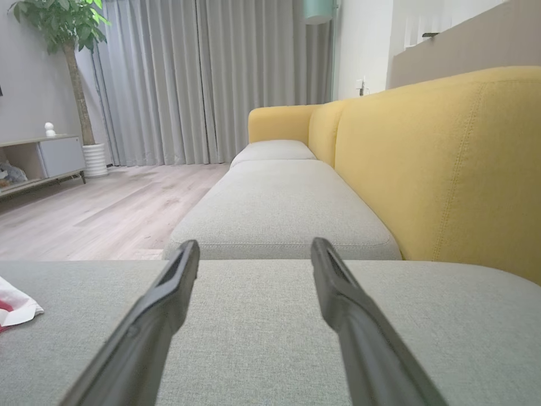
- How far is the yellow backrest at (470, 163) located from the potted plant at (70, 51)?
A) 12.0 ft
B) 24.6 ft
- A)
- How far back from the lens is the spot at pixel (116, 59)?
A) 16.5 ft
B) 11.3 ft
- B)
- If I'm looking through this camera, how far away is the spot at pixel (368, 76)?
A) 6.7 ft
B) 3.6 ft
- A)
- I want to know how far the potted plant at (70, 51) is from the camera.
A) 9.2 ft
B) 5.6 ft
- A)
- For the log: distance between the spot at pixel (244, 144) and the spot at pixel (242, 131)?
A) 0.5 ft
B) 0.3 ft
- A)
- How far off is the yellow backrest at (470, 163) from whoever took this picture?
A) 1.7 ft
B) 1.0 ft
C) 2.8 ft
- A)
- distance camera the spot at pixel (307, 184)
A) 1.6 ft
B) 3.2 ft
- B)
